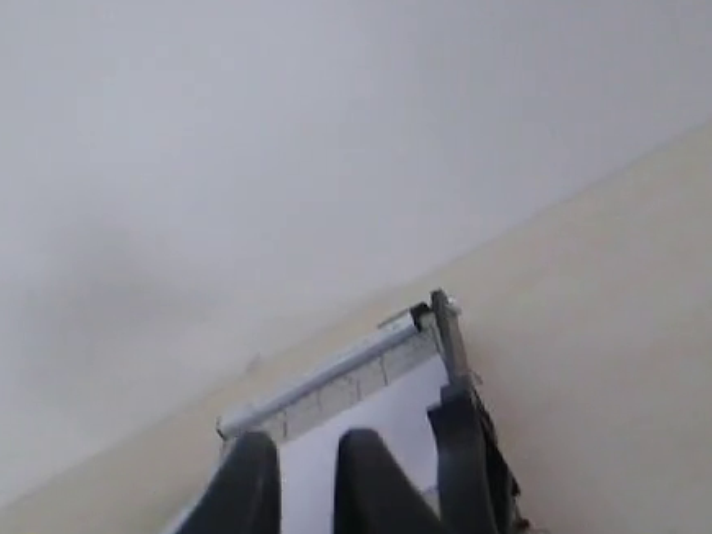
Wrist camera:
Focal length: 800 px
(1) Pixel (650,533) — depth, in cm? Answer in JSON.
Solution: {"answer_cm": 36.9}
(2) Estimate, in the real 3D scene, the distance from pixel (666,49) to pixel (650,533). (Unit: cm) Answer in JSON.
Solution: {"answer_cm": 39.4}
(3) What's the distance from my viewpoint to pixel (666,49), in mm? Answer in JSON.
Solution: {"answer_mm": 626}
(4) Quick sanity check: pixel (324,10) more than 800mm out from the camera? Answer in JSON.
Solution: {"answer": false}
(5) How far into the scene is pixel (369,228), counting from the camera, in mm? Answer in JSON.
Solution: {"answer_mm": 686}
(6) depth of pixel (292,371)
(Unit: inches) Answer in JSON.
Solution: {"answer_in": 27.3}
